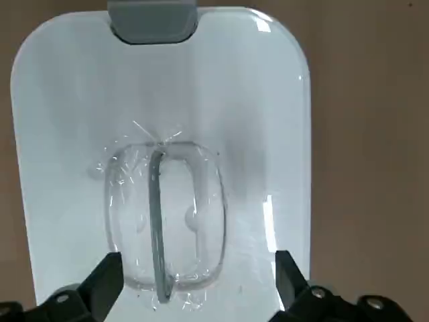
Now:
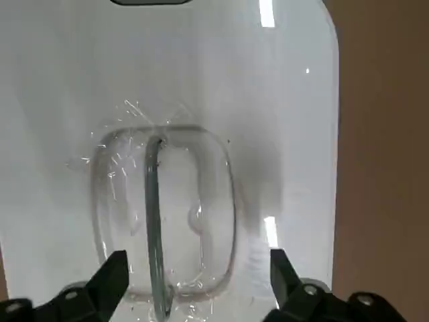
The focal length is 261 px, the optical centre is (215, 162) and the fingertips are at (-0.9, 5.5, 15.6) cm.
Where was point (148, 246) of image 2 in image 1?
[151, 242]
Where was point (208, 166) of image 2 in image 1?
[201, 174]
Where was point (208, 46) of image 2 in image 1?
[200, 77]
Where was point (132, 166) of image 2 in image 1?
[138, 174]
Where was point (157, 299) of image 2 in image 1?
[159, 286]
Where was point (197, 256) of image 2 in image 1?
[193, 250]
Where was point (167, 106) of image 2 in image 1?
[167, 126]
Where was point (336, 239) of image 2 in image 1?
[312, 235]
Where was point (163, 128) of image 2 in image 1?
[164, 143]
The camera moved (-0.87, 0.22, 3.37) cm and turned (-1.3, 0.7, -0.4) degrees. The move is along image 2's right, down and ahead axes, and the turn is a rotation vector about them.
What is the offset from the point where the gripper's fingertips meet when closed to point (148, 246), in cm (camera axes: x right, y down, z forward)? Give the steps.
Match in image 1: (151, 242)
Lens distortion: small
Corrected for the turn = (151, 242) rotated by (1.3, -0.7, 0.4) degrees = (148, 235)
Disparity in y = 235 − 246 = -11 px
Pixels from centre = 235 − 162 = 73 px
Depth = (focal length × move down − pixels from centre × move ahead) / disparity = (261 × 0.22 − 73 × 3.37) / (-11) = (57.42 − 246.01) / (-11) = -188.59 / (-11) = 17.1 cm
Right of the camera = (x − centre x) × depth / focal length = (148 − 215) × 17.1 / 261 = -4.4 cm
Down from the camera = (y − centre y) × depth / focal length = (246 − 162) × 17.1 / 261 = 5.5 cm
Offset = (right, down, depth) − fingertips = (-4.4, 5.5, 17.1) − (-0.9, 5.5, 15.6) = (-3.5, 0.0, 1.5) cm
Between the fingers? no
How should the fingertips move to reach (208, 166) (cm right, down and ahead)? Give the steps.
Match in image 1: (201, 174)
Lens distortion: small
Corrected for the turn = (201, 174) rotated by (1.3, -0.7, 0.4) degrees = (198, 168)
Disparity in x = 198 − 208 = -10 px
Pixels from centre = 198 − 215 = -17 px
Depth = (focal length × move right − pixels from centre × move ahead) / disparity = (261 × (-0.87) − (-17) × 3.37) / (-10) = (-227.07 − (-57.29)) / (-10) = -169.78 / (-10) = 17.0 cm
Right of the camera = (x − centre x) × depth / focal length = (208 − 215) × 17.0 / 261 = -0.5 cm
Down from the camera = (y − centre y) × depth / focal length = (166 − 162) × 17.0 / 261 = 0.3 cm
Offset = (right, down, depth) − fingertips = (-0.5, 0.3, 17.0) − (-0.9, 5.5, 15.6) = (0.4, -5.2, 1.4) cm
Between the fingers? no
